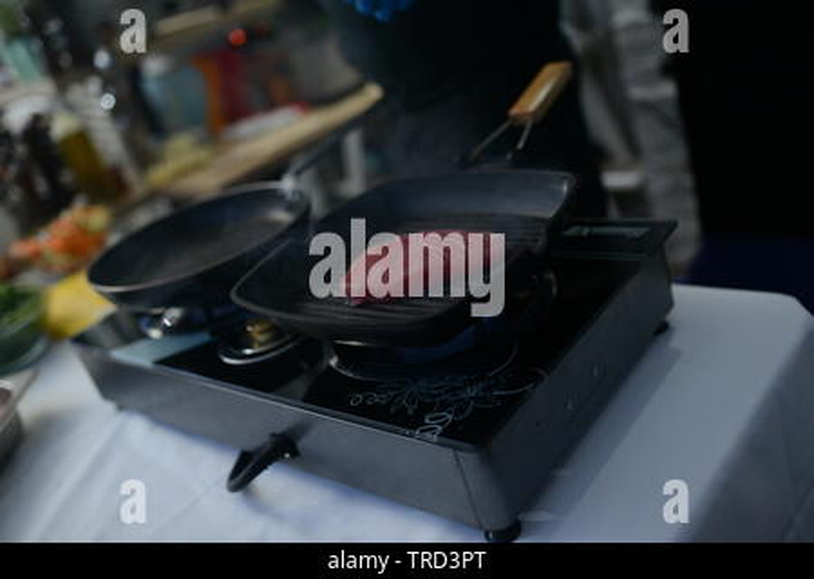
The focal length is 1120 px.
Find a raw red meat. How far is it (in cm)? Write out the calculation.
Location: (409, 268)
Edge pixels: (342, 286), (489, 245)
Apparent size = sqrt((489 - 342)^2 + (286 - 245)^2) = 153 px
Real size ≈ 14.9 cm
Distance = focal length * real size / apparent size = 1120 * 14.9 / 153 = 109.1 cm
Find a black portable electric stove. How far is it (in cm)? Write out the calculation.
Location: (409, 400)
Edge pixels: (105, 395), (643, 351)
Apparent size = sqrt((643 - 105)^2 + (395 - 351)^2) = 540 px
Real size ≈ 51.7 cm
Distance = focal length * real size / apparent size = 1120 * 51.7 / 540 = 107.2 cm
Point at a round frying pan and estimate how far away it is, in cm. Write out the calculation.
Location: (199, 248)
Edge pixels: (100, 292), (308, 201)
Apparent size = sqrt((308 - 100)^2 + (292 - 201)^2) = 227 px
Real size ≈ 28.2 cm
Distance = focal length * real size / apparent size = 1120 * 28.2 / 227 = 139.1 cm
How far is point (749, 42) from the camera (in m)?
1.972
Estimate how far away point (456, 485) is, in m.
0.979
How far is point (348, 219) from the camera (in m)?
1.245
